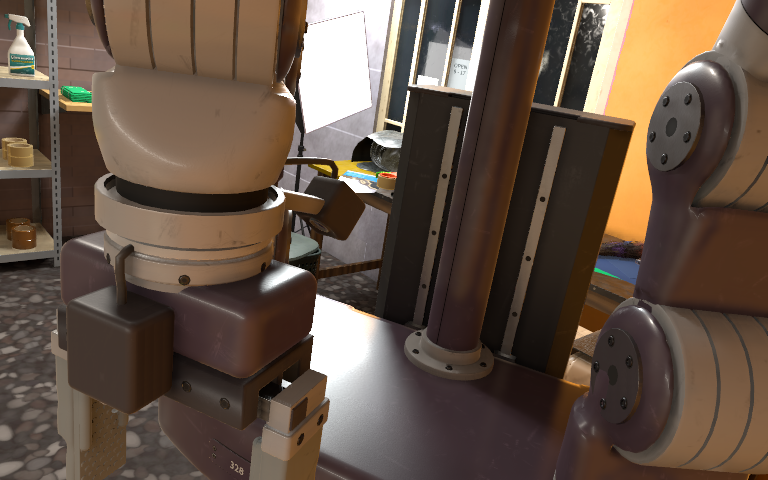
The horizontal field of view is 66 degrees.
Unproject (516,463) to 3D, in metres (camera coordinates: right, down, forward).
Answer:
(0.100, 0.169, 0.445)

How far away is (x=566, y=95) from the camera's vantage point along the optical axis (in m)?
2.52

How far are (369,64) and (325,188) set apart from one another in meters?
3.24

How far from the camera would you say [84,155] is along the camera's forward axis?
3.39 metres

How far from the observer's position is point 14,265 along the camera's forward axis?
300.8 cm

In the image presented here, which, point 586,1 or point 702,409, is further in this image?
point 586,1

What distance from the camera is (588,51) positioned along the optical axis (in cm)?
242.9

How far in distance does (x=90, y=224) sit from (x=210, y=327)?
374.3 cm

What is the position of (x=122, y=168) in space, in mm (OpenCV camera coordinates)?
(-88, -24, 198)

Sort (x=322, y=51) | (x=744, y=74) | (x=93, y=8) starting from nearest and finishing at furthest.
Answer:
(x=93, y=8) < (x=744, y=74) < (x=322, y=51)

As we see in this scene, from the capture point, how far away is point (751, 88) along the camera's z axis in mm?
312

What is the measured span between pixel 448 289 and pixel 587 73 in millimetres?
2180

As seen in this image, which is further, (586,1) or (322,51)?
(322,51)

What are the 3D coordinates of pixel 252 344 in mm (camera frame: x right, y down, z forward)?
(-46, 37, 206)

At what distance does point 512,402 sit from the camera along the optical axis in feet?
1.72

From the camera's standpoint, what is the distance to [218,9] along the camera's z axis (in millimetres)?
180

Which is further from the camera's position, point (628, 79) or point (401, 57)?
point (401, 57)

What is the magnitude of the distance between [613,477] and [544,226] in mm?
240

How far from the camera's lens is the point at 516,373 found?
1.888 feet

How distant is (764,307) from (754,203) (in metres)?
0.07

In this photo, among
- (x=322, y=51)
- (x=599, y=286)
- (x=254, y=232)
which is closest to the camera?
(x=254, y=232)

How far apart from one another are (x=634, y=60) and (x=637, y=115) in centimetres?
20.8

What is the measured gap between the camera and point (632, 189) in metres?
2.31
